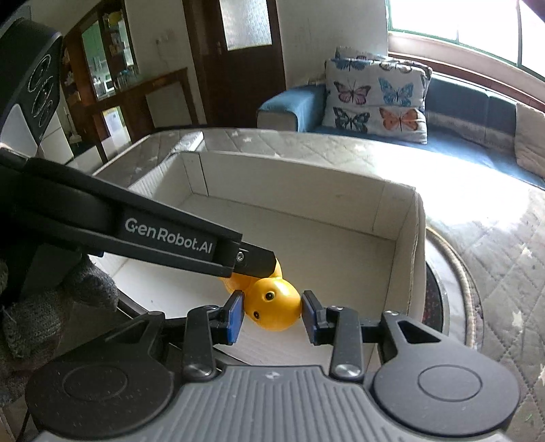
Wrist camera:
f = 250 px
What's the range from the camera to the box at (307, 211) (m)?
0.279 m
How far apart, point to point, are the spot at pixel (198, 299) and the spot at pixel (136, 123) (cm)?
304.6 cm
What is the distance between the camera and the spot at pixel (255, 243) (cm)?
26.6 cm
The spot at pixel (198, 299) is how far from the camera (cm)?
22.4 cm
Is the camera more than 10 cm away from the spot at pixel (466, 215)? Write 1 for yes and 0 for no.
1
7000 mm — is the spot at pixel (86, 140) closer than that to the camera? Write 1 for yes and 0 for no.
1
